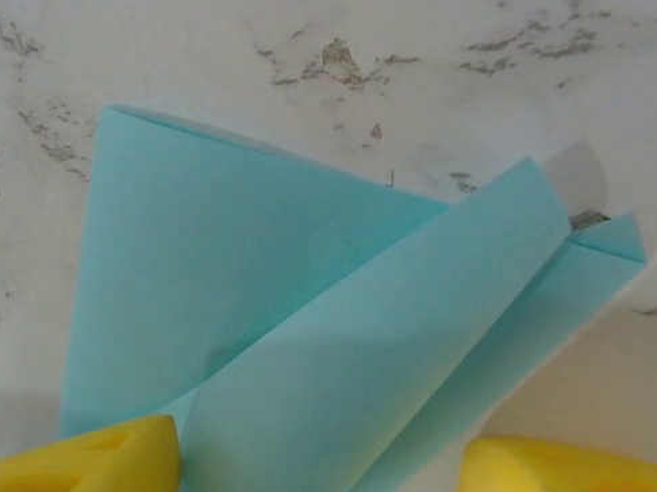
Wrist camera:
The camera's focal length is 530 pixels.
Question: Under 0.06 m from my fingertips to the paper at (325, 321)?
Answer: Yes.

